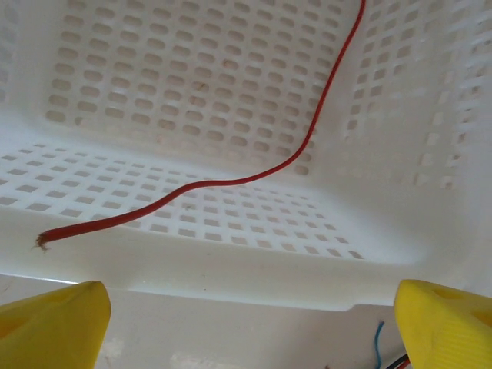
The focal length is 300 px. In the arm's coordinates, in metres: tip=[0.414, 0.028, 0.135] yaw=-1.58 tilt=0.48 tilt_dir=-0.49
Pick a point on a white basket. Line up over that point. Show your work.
White basket: pixel (132, 99)
Where the gripper would land: (244, 285)
Error right in the image ≈ -0.049 m
Error up in the image ≈ 0.085 m
Image right, in the arm's axes = (cos(yaw), sin(yaw)) = (cos(-1.58), sin(-1.58)) = (-0.009, -1.000)
Image up, in the arm's axes = (-sin(yaw), cos(yaw)) = (1.000, -0.009)
Move = error right × image right + error up × image up = -0.049 × (-0.009, -1.000) + 0.085 × (1.000, -0.009) = (0.085, 0.048) m
Target = tip + move = (0.414, 0.028) + (0.085, 0.048) = (0.499, 0.076) m
Length of the move = √(0.085² + 0.048²) = 0.098 m
Lined up before the move (within 0.02 m)? 0.098 ≥ 0.02, so no
